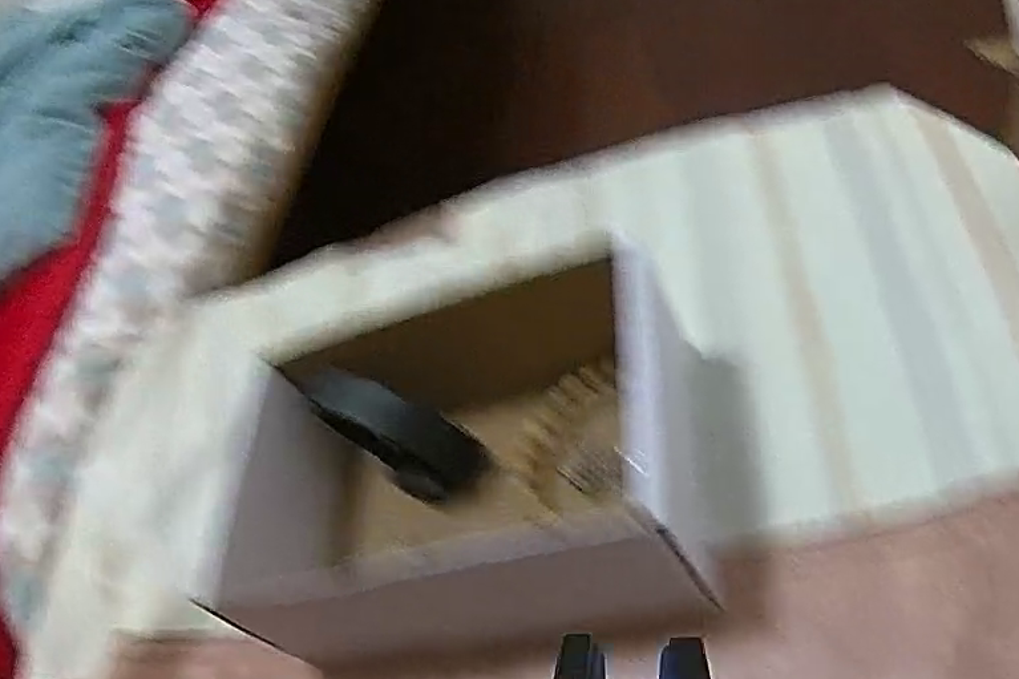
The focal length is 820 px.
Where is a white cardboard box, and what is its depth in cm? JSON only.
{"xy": [476, 577], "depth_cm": 25.1}
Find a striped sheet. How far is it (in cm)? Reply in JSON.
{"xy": [868, 270], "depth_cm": 32.7}
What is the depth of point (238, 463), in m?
0.303
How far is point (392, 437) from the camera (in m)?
0.311
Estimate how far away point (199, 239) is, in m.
0.612
